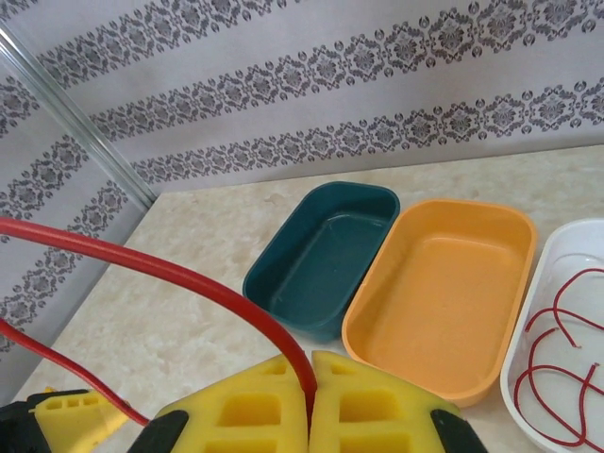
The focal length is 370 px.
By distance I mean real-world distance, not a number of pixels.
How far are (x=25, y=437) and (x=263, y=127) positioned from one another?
1.842ft

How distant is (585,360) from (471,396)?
0.133 meters

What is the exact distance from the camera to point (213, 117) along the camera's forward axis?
707 millimetres

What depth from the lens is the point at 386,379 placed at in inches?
2.93

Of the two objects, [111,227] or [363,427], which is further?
[111,227]

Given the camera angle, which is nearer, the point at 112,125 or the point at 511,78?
the point at 511,78

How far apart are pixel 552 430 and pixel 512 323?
0.327ft

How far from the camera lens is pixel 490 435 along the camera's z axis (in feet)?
1.155

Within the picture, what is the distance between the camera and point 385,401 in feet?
0.227

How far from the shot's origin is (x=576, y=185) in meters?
0.498

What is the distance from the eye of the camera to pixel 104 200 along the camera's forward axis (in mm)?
868

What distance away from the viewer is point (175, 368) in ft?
1.816

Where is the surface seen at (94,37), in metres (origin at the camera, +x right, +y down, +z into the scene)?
(-0.362, -0.337, 0.641)

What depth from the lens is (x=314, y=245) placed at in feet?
1.992

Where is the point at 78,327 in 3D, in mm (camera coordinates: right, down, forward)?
(-431, 186, 710)

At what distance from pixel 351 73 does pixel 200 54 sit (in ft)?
0.832
